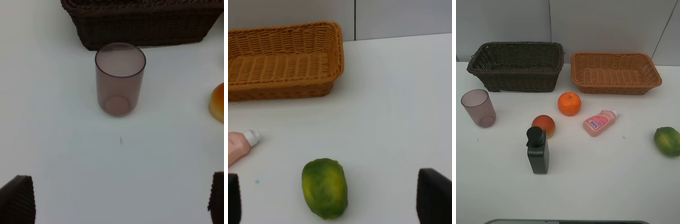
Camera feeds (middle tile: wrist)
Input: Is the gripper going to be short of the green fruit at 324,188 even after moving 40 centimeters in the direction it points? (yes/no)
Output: No.
